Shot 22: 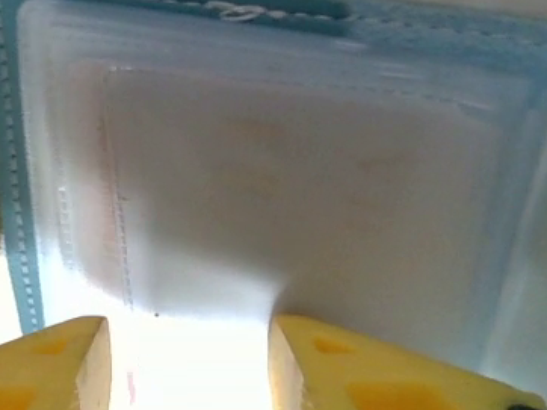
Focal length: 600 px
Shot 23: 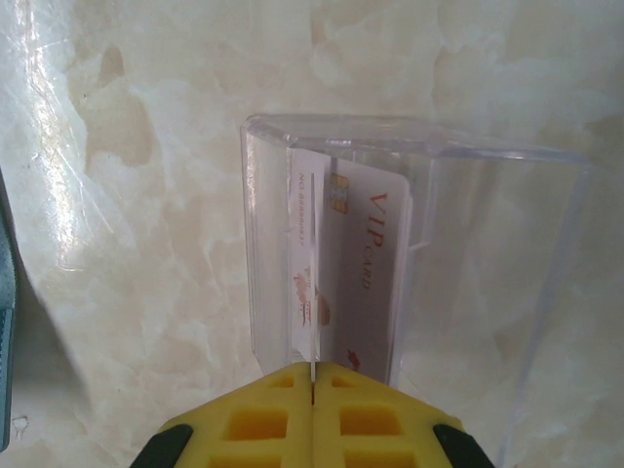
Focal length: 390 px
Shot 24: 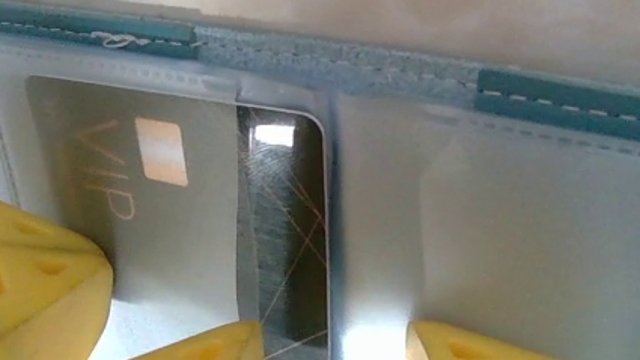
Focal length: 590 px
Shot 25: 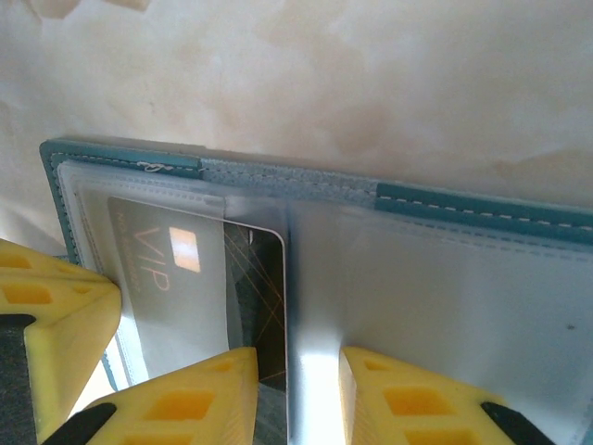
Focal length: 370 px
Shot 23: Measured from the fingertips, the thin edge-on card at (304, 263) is 0.05 m away.
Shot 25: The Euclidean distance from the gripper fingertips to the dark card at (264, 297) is 0.02 m.
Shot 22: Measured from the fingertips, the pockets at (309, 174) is 0.03 m away.
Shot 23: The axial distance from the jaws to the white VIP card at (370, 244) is 0.03 m.
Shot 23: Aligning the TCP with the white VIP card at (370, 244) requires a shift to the right.
